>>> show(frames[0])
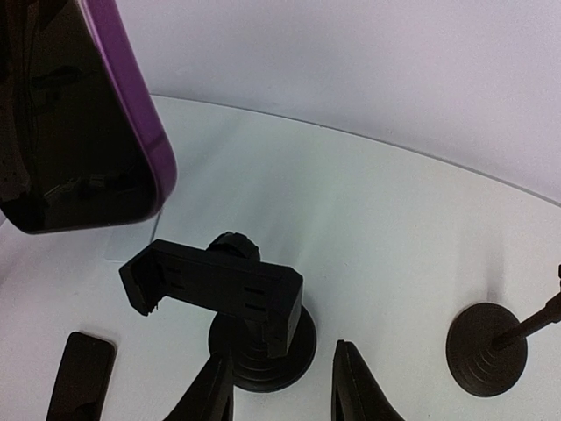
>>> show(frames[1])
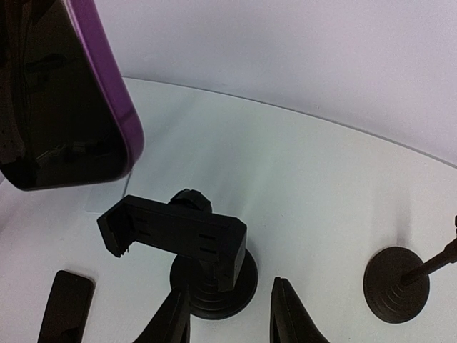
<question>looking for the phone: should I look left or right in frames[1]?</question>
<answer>Left.</answer>
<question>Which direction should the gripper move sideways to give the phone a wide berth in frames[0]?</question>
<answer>Right.</answer>
